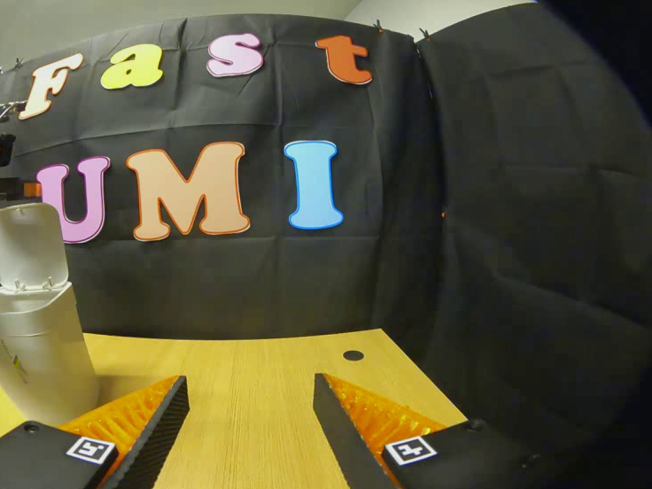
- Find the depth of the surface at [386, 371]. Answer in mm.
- 607 mm
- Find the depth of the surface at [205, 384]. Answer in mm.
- 505 mm
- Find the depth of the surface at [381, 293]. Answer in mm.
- 904 mm
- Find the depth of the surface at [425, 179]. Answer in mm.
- 947 mm
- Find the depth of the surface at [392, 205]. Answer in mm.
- 906 mm
